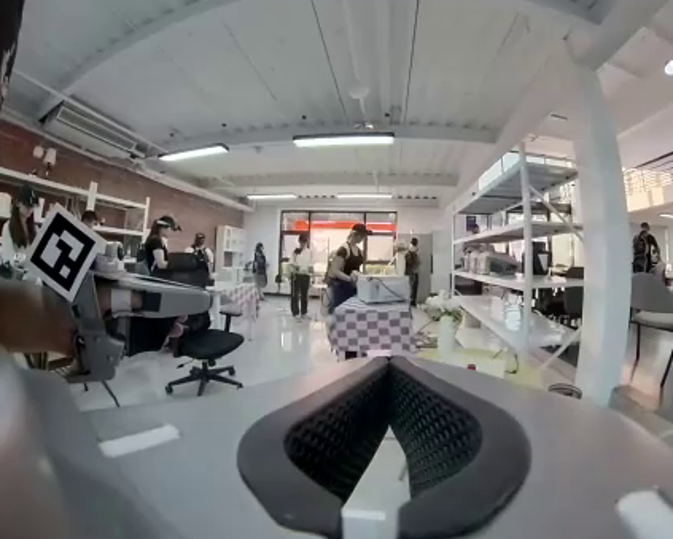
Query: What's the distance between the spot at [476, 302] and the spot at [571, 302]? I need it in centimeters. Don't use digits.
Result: One hundred twenty-eight centimetres
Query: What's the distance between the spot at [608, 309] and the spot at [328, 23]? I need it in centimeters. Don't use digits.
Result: Two hundred seventy-four centimetres
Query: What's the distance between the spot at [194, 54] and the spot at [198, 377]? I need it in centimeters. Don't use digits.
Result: Two hundred seventy-six centimetres
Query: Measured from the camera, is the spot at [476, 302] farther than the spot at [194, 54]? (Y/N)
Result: Y
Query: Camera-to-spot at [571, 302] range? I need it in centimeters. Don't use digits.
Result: One hundred forty-two centimetres
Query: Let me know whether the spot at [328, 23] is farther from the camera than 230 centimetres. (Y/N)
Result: N
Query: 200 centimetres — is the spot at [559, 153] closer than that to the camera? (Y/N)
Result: N
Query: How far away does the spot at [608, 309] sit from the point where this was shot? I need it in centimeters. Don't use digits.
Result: Eighty-eight centimetres
